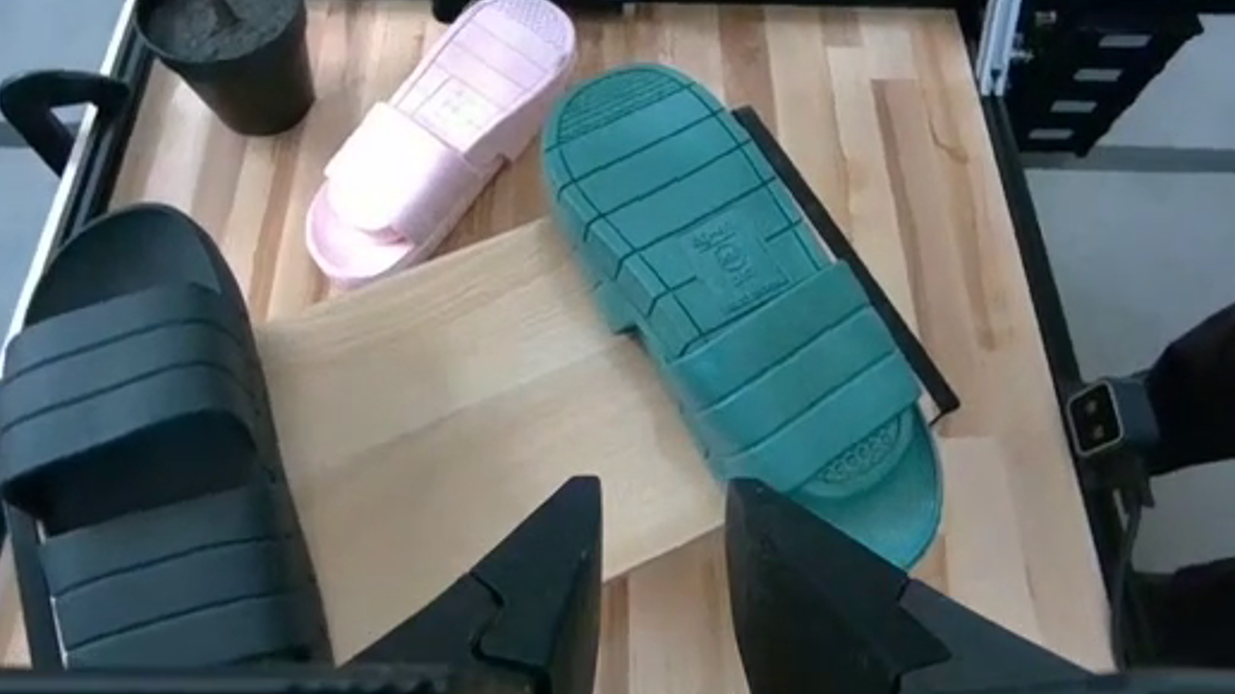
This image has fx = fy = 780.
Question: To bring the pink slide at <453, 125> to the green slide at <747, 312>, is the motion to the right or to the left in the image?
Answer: right

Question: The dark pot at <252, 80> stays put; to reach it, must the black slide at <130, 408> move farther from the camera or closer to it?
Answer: farther

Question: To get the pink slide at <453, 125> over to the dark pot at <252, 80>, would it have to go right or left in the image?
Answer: left

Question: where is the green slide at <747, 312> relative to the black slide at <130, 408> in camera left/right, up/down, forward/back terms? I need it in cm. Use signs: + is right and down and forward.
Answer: (+24.6, -4.2, +5.7)

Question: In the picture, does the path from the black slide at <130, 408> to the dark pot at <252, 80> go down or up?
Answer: up

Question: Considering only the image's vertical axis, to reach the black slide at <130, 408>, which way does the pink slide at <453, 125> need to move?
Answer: down

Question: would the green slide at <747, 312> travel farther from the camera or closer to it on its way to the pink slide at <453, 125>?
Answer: farther

